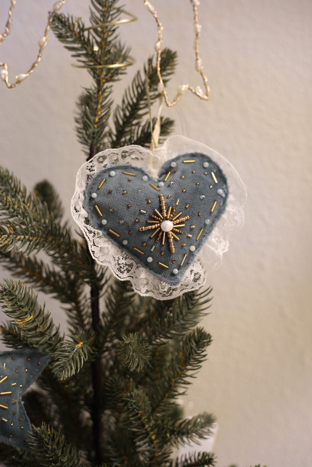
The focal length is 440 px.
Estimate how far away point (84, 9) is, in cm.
35.1
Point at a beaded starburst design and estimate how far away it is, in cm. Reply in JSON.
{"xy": [165, 224], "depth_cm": 24.0}
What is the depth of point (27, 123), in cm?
36.4
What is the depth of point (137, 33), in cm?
36.1
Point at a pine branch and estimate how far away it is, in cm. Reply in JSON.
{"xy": [139, 99], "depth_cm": 27.5}
